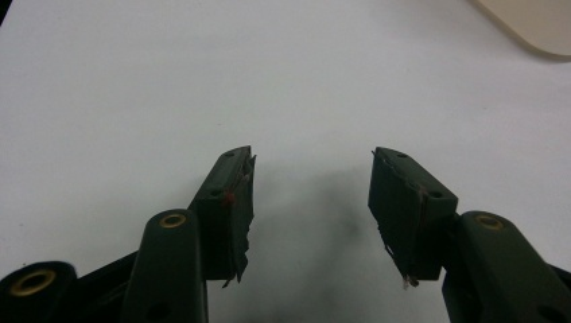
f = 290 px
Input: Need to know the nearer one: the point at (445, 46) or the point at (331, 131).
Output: The point at (331, 131)
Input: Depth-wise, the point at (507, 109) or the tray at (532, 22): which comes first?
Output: The point at (507, 109)
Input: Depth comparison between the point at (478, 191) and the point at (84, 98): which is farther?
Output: The point at (84, 98)
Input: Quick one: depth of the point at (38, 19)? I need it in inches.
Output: 7.7 inches
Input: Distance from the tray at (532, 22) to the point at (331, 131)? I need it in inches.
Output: 6.6 inches
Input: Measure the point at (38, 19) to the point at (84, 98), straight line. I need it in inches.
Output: 3.8 inches
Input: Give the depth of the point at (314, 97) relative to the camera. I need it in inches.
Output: 6.0 inches
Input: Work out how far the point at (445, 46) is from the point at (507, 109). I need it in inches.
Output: 2.2 inches
